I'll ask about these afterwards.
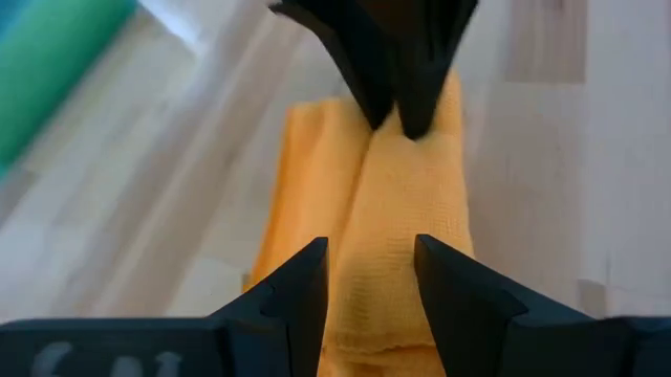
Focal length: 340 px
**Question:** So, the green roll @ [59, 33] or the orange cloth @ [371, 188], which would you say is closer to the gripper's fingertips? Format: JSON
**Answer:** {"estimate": "orange cloth"}

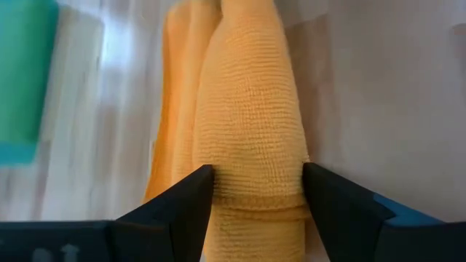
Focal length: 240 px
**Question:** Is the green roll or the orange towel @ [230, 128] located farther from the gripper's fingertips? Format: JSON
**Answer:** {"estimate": "green roll"}

